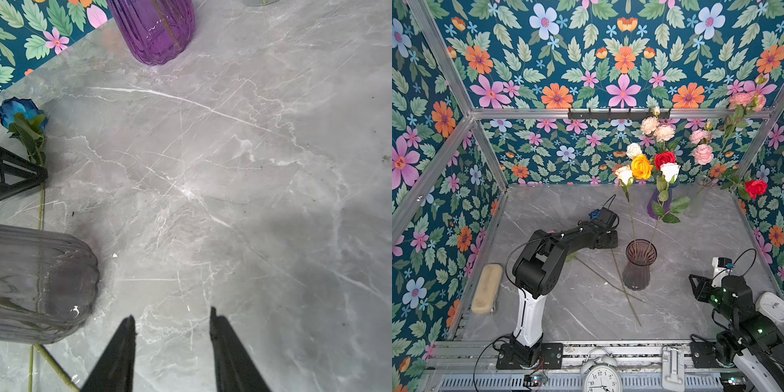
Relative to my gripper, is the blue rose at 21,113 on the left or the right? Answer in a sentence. That's left.
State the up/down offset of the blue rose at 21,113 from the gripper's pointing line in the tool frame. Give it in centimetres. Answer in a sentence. You need 2.2 cm up.
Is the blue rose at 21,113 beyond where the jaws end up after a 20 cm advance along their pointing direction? Yes
